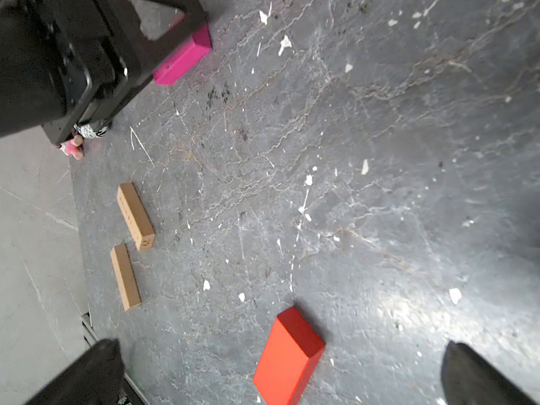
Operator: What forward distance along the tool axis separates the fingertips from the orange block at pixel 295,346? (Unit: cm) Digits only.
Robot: 6.2
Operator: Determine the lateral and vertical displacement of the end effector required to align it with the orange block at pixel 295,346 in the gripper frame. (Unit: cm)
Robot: right 0.4, then down 7.9
